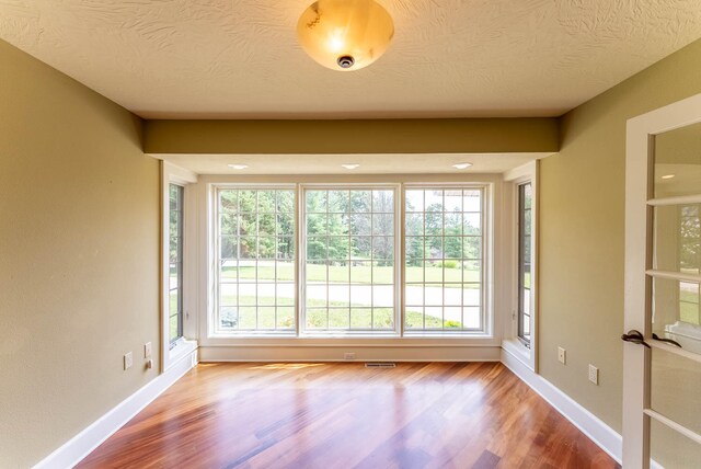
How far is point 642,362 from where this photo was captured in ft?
4.51

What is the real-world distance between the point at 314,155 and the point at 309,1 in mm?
1224

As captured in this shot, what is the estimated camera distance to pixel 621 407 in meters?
1.71

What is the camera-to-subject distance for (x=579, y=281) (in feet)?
6.56

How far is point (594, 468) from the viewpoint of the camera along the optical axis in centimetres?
165

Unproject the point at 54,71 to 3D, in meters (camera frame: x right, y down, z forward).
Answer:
(-1.57, -0.86, 1.54)

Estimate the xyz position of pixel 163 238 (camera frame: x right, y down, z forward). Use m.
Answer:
(-1.56, 0.03, 2.42)

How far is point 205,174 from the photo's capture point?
294 cm

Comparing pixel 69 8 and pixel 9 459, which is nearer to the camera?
pixel 69 8

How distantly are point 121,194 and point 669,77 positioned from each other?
325 centimetres

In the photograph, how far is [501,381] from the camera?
256 cm

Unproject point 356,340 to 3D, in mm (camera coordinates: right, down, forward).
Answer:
(61, 1076, 2951)

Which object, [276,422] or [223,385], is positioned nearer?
[276,422]

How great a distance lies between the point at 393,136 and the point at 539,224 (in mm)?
1419

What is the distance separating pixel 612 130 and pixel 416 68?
1.27 m

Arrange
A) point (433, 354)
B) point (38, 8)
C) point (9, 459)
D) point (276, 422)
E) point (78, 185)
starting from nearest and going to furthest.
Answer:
point (38, 8) < point (9, 459) < point (78, 185) < point (276, 422) < point (433, 354)

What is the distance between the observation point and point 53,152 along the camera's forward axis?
1.55 m

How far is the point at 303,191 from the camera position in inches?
121

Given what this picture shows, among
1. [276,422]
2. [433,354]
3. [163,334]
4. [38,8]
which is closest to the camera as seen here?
[38,8]

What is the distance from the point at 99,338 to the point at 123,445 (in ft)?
2.24

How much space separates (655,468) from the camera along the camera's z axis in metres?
1.38

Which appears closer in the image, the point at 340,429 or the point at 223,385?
the point at 340,429

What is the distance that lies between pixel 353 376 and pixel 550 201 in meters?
2.23
